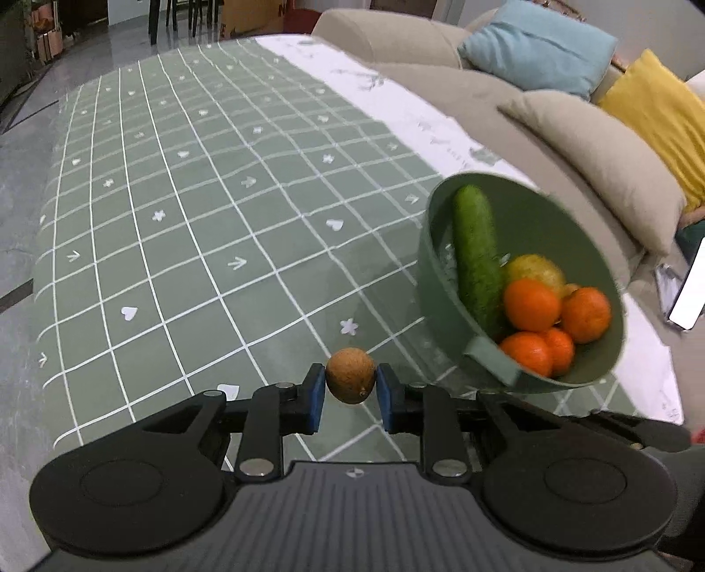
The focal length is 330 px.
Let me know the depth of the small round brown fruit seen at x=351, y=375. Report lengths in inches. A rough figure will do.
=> That's 6 inches.
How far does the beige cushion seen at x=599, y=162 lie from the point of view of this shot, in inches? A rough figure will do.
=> I'd say 17 inches.
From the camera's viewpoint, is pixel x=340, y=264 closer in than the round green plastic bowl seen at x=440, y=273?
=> Nope
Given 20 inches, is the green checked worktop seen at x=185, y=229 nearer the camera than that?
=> Yep
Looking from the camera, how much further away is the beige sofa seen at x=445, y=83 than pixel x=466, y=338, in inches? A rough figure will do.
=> It's 17 inches deeper.
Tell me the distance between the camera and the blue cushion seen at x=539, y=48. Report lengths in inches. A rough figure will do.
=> Close to 26 inches.
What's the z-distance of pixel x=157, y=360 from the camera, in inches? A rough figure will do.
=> About 8 inches from the camera.
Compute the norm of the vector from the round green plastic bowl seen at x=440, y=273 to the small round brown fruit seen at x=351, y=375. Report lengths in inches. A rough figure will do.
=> Approximately 3 inches.
